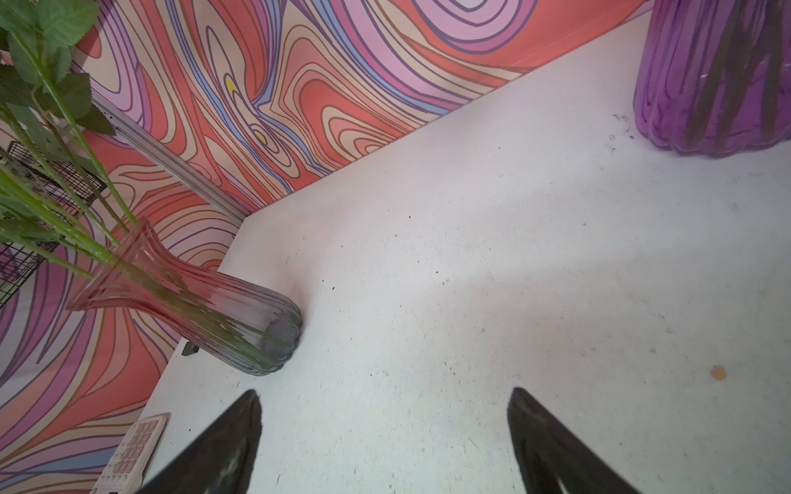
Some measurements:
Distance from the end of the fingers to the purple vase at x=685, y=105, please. About 285 millimeters
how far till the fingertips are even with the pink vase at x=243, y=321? About 194 millimeters
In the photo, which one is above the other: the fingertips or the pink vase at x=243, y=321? The pink vase at x=243, y=321
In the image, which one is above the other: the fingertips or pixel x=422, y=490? The fingertips
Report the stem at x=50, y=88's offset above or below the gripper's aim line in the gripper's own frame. 95 millimeters up
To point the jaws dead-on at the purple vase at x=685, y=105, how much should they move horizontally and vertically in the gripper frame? 223 millimeters to the right; 83 millimeters up
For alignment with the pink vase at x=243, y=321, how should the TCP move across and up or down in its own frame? 157 millimeters to the left; 134 millimeters down
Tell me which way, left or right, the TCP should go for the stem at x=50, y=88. Left
